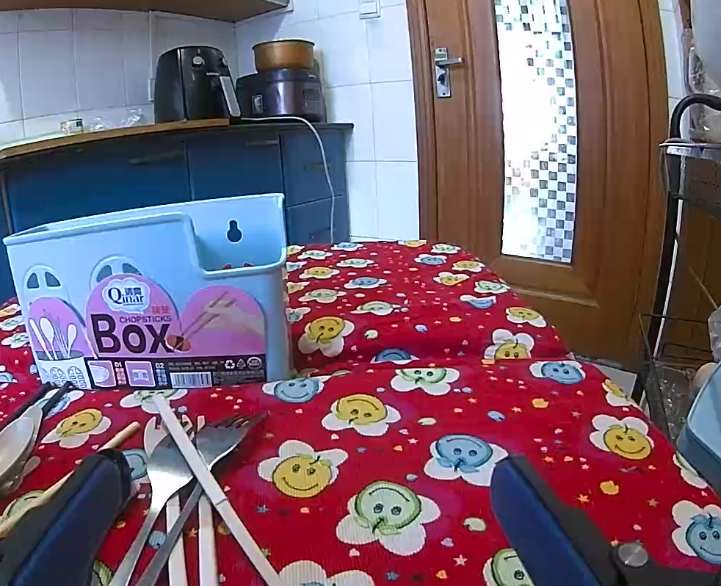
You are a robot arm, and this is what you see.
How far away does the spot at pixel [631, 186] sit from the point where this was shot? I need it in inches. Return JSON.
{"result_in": 48.6}
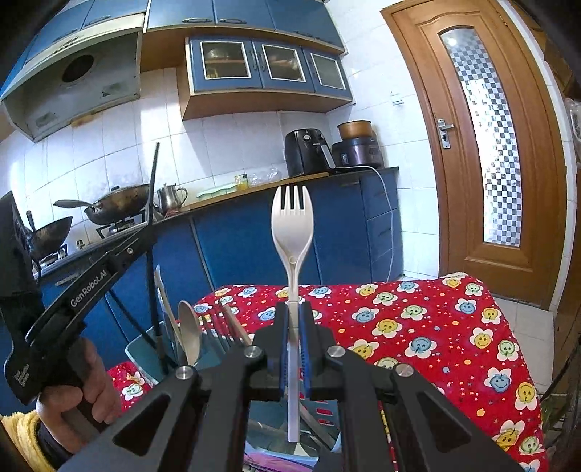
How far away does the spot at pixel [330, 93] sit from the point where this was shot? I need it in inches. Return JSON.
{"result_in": 45.4}
